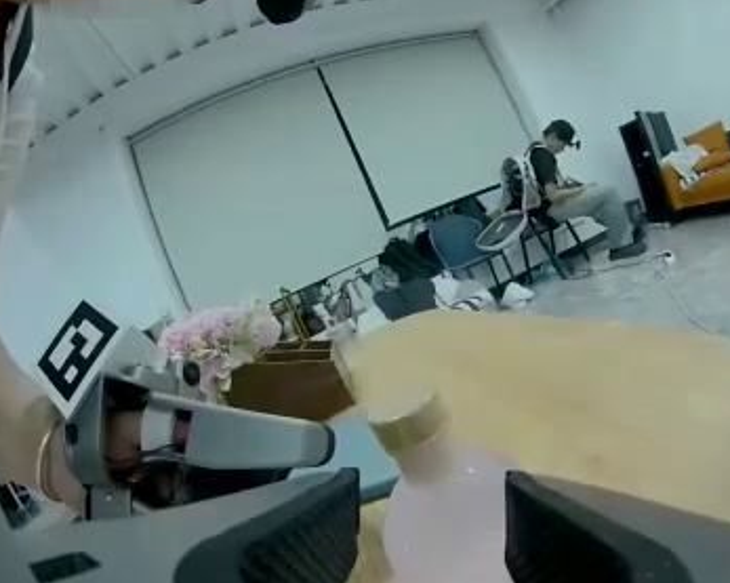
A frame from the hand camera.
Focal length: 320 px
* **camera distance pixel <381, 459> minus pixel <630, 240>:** -157 centimeters.
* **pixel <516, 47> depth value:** 262 centimeters.
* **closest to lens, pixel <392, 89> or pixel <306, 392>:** Pixel <306, 392>.
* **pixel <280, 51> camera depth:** 238 centimeters.
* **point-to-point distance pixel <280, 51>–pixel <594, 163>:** 317 centimeters.
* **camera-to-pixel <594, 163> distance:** 265 centimeters.
